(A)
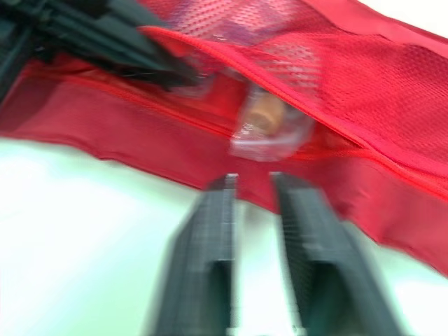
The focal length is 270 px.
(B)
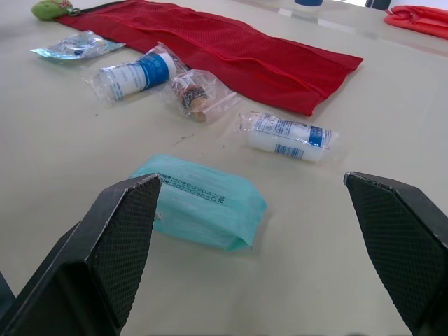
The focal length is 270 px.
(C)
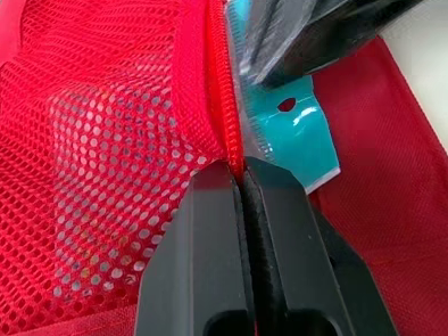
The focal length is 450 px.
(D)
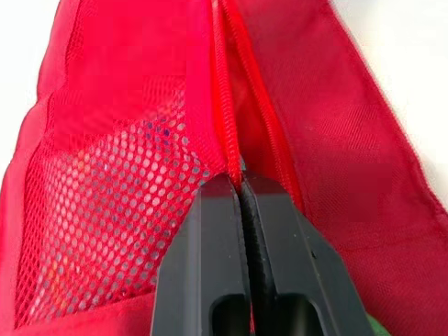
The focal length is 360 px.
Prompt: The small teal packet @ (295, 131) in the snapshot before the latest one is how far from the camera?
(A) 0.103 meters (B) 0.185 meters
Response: A

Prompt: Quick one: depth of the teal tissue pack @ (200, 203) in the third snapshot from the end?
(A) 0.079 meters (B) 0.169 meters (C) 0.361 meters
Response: B

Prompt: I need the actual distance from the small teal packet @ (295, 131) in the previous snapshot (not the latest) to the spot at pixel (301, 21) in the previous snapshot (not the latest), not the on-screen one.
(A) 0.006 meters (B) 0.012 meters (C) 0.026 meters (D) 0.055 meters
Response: C

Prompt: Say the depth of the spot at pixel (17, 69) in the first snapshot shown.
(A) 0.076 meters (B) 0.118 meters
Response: B

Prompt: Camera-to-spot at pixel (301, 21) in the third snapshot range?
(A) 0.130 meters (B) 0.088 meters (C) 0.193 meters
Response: B

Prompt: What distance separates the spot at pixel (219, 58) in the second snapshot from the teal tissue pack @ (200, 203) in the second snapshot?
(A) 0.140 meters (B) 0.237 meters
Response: B

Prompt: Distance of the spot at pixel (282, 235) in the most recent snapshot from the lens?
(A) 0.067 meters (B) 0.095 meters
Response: A

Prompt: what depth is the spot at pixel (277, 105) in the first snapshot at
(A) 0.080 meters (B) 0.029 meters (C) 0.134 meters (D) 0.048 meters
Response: C

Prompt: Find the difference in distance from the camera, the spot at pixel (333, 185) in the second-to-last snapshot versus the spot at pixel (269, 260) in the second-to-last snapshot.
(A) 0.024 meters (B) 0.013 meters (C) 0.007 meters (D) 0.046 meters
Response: D

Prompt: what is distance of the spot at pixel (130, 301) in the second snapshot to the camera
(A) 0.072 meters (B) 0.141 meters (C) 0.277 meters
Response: A

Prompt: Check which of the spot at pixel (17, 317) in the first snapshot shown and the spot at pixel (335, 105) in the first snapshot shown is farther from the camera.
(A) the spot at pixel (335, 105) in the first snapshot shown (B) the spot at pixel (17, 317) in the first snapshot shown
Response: A

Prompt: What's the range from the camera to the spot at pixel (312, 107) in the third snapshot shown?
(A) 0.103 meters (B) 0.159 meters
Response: A

